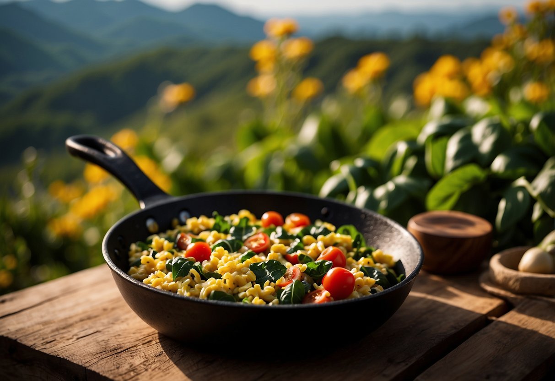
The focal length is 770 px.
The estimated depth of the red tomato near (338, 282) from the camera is 58 centimeters.
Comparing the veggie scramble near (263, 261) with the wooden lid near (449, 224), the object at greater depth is the wooden lid.
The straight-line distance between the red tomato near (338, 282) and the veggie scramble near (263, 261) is 8 centimeters.
